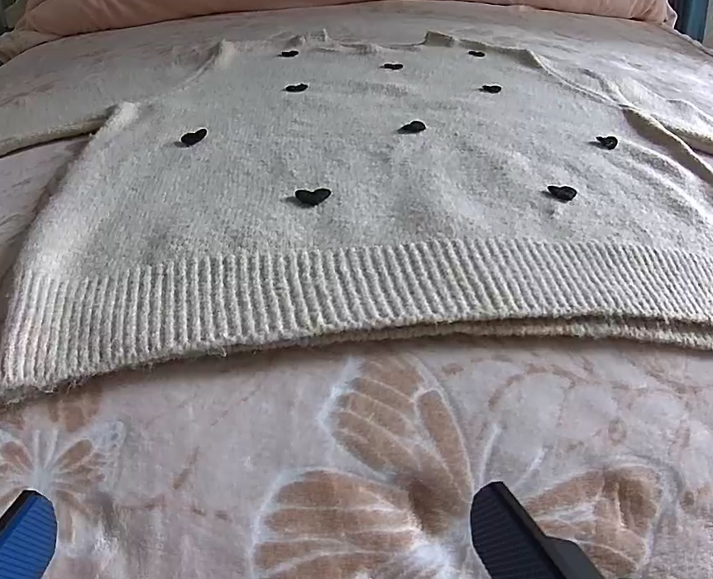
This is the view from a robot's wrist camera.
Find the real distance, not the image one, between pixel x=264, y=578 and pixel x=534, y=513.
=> 93 millimeters
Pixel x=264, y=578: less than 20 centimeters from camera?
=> yes
